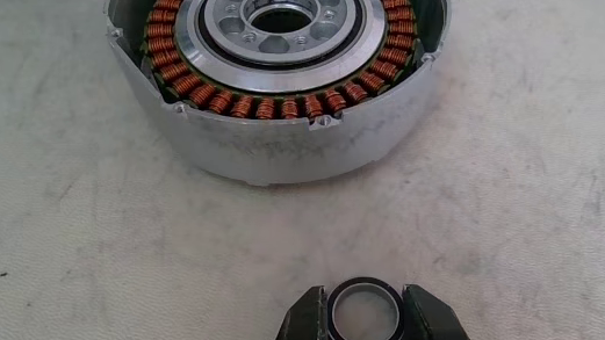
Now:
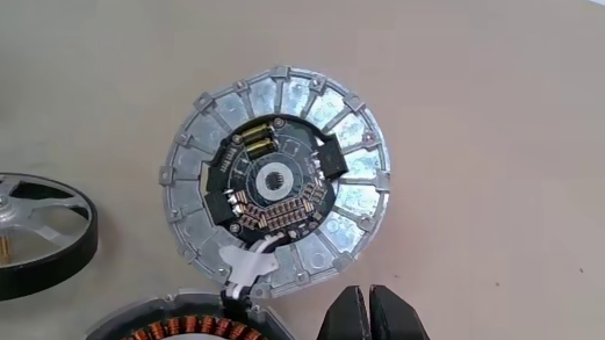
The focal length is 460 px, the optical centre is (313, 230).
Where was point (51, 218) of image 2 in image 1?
out of view
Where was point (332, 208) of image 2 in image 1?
out of view
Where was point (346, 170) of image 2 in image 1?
out of view
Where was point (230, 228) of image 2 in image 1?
out of view
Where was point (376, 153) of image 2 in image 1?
out of view
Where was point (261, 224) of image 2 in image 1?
out of view
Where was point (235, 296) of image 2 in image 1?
out of view
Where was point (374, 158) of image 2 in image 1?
out of view
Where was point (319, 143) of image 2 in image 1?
out of view
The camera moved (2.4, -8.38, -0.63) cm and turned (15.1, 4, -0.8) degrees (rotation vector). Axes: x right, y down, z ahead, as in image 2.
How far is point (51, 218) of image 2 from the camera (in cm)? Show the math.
Same point in image 1: out of view, so can't triangulate
Depth by eye ≈ 20.8 cm
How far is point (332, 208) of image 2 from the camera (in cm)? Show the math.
Same point in image 1: out of view, so can't triangulate
Depth by eye ≈ 17.2 cm
